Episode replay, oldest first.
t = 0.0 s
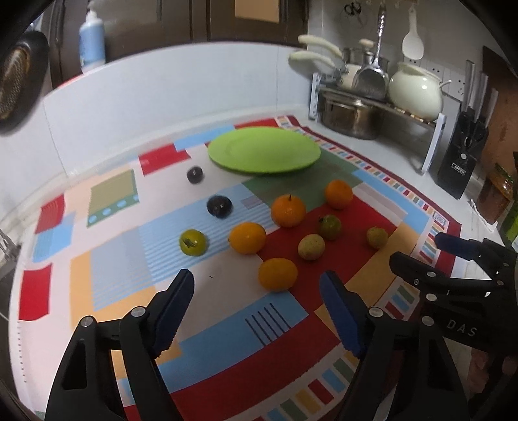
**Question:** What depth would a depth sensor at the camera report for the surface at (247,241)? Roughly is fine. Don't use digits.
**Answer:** one hundred ninety-four millimetres

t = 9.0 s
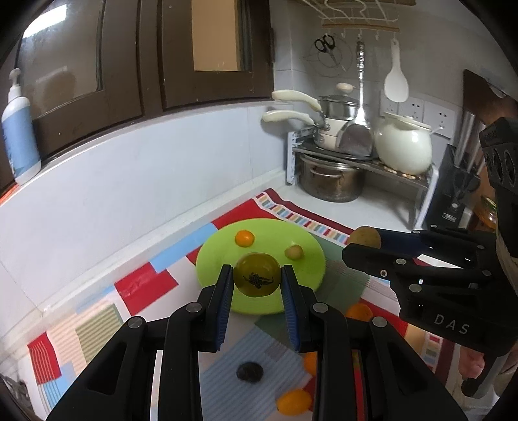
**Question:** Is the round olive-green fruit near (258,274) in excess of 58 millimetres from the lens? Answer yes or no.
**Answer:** yes

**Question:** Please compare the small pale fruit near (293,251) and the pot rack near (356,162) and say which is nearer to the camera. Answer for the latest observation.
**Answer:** the small pale fruit

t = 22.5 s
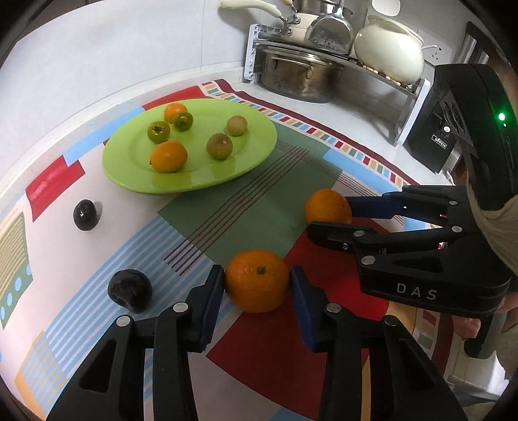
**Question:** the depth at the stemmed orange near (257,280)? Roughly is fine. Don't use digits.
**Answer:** one hundred two millimetres

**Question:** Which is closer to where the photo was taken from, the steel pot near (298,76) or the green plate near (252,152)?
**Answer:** the green plate

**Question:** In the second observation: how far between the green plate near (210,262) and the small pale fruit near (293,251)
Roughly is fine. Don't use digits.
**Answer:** one hundred forty-five millimetres

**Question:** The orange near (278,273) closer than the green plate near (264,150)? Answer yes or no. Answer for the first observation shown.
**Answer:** yes

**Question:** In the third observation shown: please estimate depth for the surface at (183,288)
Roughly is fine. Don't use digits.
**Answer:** one hundred twenty-six millimetres

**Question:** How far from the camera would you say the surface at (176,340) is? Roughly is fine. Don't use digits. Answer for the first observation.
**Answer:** one hundred forty millimetres

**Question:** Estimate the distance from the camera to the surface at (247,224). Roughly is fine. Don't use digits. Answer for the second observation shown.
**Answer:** four hundred twelve millimetres

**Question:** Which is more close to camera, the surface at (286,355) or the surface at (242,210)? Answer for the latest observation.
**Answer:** the surface at (286,355)

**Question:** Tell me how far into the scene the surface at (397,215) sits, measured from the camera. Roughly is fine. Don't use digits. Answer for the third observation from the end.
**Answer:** two hundred fifty-four millimetres

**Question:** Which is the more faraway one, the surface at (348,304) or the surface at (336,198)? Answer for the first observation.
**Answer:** the surface at (336,198)

